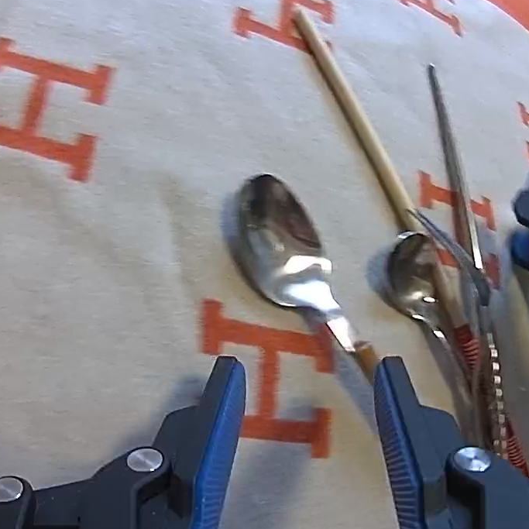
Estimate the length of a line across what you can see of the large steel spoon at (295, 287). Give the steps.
True span ~ 2.4 cm
Edge pixels: (271, 301), (332, 267)
Span in the image = sqrt((332 - 271)**2 + (301 - 267)**2) = 70 px
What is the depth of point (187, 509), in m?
0.068
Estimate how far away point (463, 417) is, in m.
0.172
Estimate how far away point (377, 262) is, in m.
0.175
